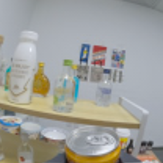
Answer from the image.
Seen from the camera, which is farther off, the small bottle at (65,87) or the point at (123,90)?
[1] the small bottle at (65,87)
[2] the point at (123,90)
2

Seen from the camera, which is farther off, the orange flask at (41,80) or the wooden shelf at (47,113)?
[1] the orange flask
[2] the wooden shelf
1

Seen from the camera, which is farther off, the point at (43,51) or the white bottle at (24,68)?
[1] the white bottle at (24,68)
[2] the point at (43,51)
2

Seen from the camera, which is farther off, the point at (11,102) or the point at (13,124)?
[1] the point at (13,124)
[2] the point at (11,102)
1

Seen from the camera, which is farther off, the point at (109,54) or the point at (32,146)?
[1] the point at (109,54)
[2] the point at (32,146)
1

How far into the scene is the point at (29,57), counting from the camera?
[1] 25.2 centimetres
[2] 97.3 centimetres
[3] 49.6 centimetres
1

